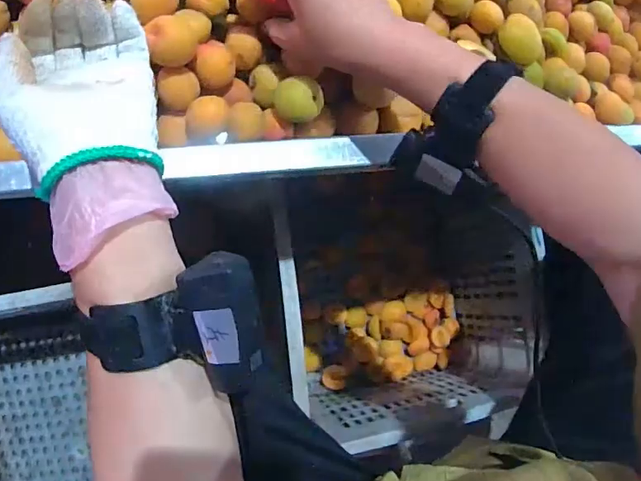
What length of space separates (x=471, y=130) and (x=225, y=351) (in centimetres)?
19.8

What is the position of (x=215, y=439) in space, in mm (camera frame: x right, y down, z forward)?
(-56, 114, 269)

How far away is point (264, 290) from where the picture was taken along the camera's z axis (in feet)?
1.846

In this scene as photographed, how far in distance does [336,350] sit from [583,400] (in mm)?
447

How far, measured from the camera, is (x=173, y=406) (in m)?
0.252

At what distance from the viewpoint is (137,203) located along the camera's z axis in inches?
9.64

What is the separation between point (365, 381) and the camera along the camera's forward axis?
820mm

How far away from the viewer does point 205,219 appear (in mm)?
550

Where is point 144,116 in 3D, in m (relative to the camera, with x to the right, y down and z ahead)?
(-0.096, -0.067, 0.259)

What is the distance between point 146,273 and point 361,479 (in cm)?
28.7

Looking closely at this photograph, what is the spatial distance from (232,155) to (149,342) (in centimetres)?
19.0

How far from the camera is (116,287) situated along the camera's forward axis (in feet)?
0.785

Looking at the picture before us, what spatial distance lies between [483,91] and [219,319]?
0.208 m

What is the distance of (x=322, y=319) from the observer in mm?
834

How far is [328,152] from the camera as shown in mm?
401

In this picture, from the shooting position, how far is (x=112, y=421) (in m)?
0.252

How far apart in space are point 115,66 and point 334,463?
347mm

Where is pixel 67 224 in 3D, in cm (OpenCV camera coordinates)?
(-12.6, -0.6, 23.2)
